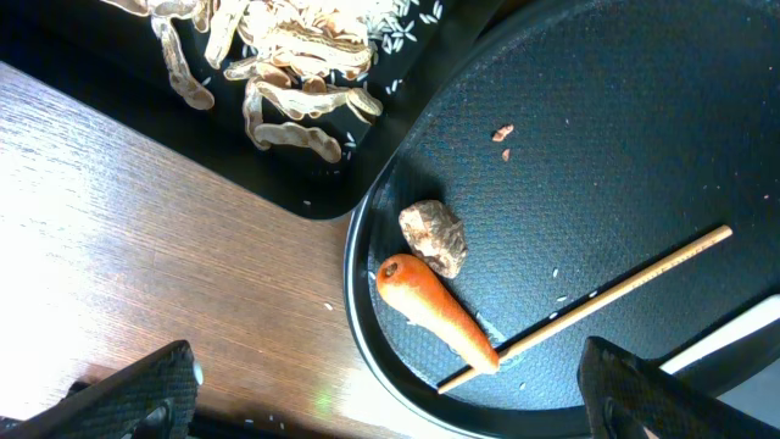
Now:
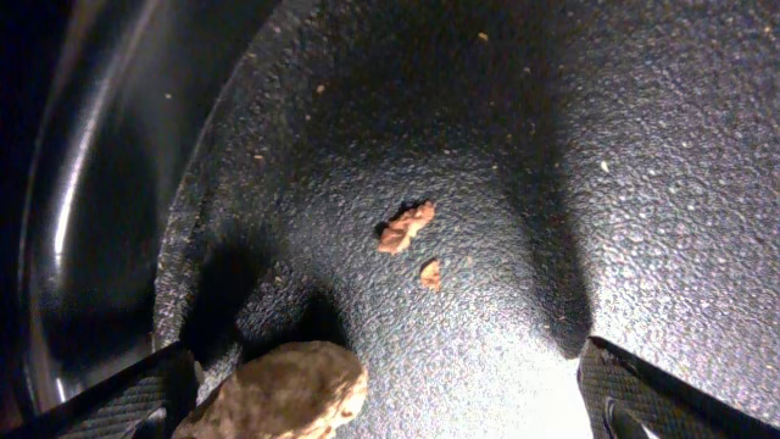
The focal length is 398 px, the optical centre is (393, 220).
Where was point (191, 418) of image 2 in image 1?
on the gripper
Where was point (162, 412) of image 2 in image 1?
on the gripper
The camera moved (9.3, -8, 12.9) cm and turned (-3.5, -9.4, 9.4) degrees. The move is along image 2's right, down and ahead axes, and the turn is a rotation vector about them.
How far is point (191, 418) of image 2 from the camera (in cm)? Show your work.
Match in image 1: it moves with the camera, so can't triangulate
Depth by eye ≈ 8.4 cm
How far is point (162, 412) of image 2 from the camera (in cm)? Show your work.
Match in image 1: it moves with the camera, so can't triangulate
Depth by eye ≈ 8.1 cm
